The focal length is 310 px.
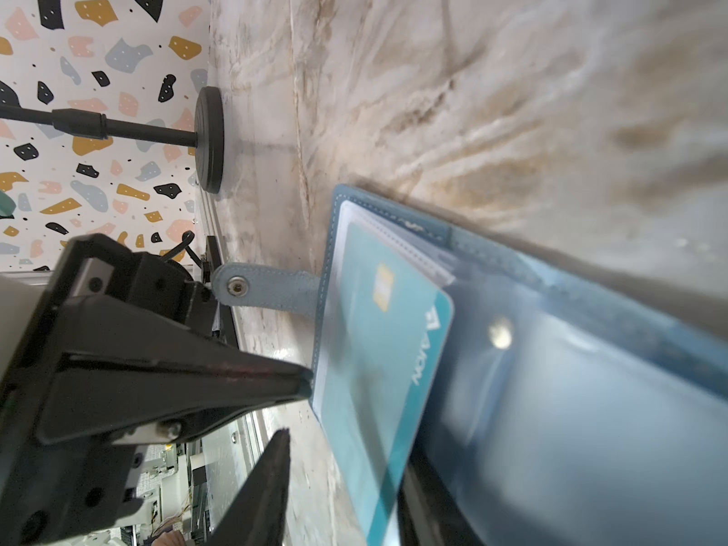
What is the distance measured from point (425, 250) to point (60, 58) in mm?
569

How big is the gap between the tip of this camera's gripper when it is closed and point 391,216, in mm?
68

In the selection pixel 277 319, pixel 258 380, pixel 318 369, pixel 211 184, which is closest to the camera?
pixel 258 380

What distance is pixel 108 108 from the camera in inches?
16.83

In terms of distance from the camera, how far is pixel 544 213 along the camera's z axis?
63mm

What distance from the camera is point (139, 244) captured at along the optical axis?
58.7 cm

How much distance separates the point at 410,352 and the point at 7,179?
67.8cm

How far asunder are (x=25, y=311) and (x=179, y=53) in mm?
468

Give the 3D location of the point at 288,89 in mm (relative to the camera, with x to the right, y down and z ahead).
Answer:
(-43, -96, 167)

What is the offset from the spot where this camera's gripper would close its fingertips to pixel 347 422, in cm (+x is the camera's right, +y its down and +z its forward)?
(0.2, 0.0, 1.4)

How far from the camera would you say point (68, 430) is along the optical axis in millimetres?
87

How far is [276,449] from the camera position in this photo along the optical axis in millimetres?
81

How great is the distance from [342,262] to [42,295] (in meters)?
0.115

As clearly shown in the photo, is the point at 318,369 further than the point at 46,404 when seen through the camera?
Yes

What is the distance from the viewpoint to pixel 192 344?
99mm

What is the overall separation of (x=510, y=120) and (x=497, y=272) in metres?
0.030

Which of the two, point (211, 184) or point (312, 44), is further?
point (211, 184)

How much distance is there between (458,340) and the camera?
0.076 m

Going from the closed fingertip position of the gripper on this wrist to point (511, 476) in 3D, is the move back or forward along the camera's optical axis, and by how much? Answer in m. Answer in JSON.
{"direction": "back", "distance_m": 0.028}

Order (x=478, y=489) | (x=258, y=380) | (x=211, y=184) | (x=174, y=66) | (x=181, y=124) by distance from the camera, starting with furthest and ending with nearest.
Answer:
1. (x=181, y=124)
2. (x=174, y=66)
3. (x=211, y=184)
4. (x=258, y=380)
5. (x=478, y=489)

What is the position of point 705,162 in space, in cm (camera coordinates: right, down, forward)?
(4.7, -1.5, 4.6)

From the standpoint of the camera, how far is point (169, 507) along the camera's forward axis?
76.2cm

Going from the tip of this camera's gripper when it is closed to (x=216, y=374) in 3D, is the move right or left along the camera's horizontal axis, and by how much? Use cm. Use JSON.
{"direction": "left", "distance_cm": 4.1}

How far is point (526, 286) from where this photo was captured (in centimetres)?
6.4

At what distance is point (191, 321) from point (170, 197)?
1.696 feet

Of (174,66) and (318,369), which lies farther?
(174,66)

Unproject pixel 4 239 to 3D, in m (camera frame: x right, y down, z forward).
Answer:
(-0.614, -0.054, 0.476)
